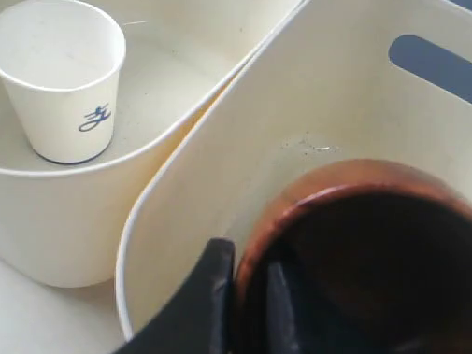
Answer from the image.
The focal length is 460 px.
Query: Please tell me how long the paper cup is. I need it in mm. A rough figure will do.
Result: Around 98 millimetres.
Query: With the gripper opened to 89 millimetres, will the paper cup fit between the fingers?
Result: Yes.
